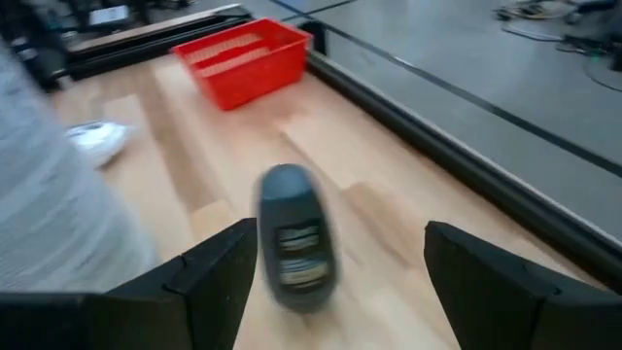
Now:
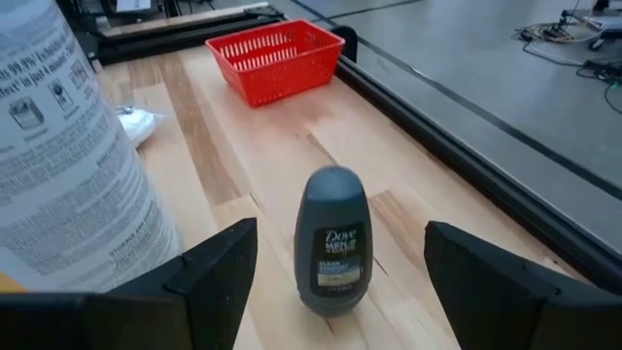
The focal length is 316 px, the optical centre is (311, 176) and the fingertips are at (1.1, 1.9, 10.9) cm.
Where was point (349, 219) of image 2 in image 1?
[305, 216]
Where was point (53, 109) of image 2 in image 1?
out of view
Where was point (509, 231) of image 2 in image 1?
[493, 221]
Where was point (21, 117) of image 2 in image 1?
out of view
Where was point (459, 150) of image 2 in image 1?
[431, 137]
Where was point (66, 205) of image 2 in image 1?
[15, 226]
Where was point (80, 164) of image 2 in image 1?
[24, 186]
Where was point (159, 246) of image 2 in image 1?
[128, 259]
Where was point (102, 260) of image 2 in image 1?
[65, 278]
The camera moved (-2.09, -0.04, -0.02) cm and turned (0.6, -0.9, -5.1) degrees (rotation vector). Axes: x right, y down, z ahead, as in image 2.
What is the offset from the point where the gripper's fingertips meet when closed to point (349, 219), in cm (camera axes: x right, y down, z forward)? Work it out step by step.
Same point in image 1: (305, 216)
Lens distortion: small
Corrected for the turn = (305, 216) rotated by (-0.6, 0.9, 5.1) degrees = (306, 219)
Parallax in x = 306 - 349 = -43 px
Pixels from centre = 306 - 311 = -5 px
Depth = (focal length * move right - pixels from centre * move ahead) / parallax = (316 * (-2.09) - (-5) * (-0.02)) / (-43) = (-660.44 - 0.1) / (-43) = -660.54 / (-43) = 15.4 cm
Right of the camera = (x - centre x) * depth / focal length = (349 - 311) * 15.4 / 316 = 1.9 cm
Down from the camera = (y - centre y) * depth / focal length = (219 - 176) * 15.4 / 316 = 2.1 cm
Offset = (right, down, depth) - fingertips = (1.9, 2.1, 15.4) - (1.1, 1.9, 10.9) = (0.8, 0.2, 4.5) cm
If I closed now, would that point be between the fingertips? no
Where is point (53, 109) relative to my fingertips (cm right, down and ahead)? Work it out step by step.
Same point in image 1: out of view, so can't triangulate
Depth: about 12.6 cm
Right of the camera = (x - centre x) * depth / focal length = (53 - 311) * 12.6 / 316 = -10.3 cm
Down from the camera = (y - centre y) * depth / focal length = (109 - 176) * 12.6 / 316 = -2.7 cm
Offset = (right, down, depth) - fingertips = (-10.3, -2.7, 12.6) - (1.1, 1.9, 10.9) = (-11.4, -4.6, 1.7) cm
If I closed now, would that point be between the fingertips? no
